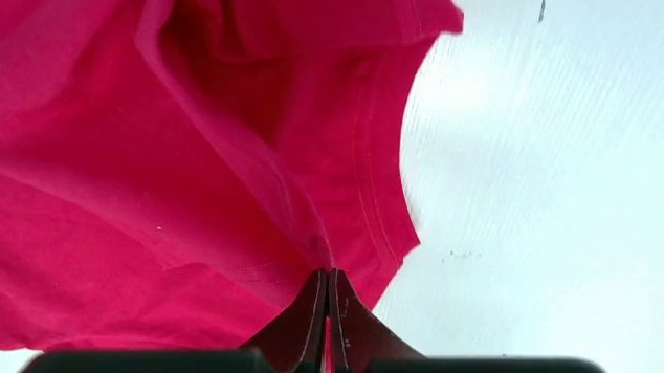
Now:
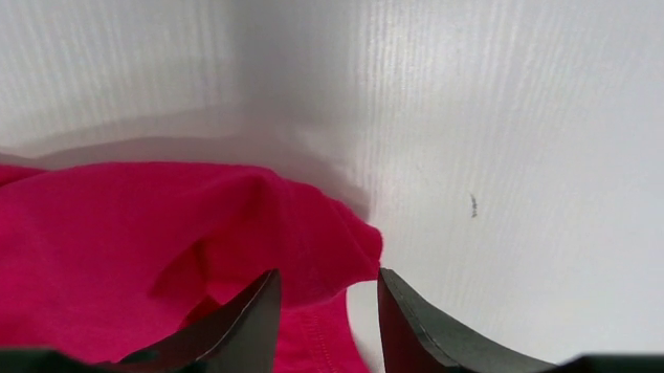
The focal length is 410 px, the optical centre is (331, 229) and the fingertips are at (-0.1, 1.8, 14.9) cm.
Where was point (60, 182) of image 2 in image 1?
out of view
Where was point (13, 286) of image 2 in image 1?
out of view
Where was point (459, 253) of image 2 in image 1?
[517, 69]
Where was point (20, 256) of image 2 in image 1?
out of view
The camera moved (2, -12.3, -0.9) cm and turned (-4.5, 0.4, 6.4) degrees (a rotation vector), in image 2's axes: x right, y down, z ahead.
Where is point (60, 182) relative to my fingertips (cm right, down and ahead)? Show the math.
In image 1: out of view, so can't triangulate
Estimated depth ≈ 15.0 cm
Right of the camera = (x − centre x) × depth ÷ focal length = (60 − 331) × 15.0 ÷ 410 = -9.9 cm
Down from the camera = (y − centre y) × depth ÷ focal length = (182 − 229) × 15.0 ÷ 410 = -1.7 cm
Offset = (right, down, depth) − fingertips = (-9.9, -1.7, 15.0) − (-0.1, 1.8, 14.9) = (-9.8, -3.5, 0.1) cm
Would the fingertips close on that exact spot? no
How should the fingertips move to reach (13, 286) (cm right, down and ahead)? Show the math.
In image 1: out of view, so can't triangulate
Estimated depth ≈ 16.3 cm
Right of the camera ≈ -12.8 cm
Down from the camera ≈ 2.3 cm
Offset = (right, down, depth) − fingertips = (-12.8, 2.3, 16.3) − (-0.1, 1.8, 14.9) = (-12.7, 0.5, 1.4) cm
Would the fingertips close on that exact spot? no
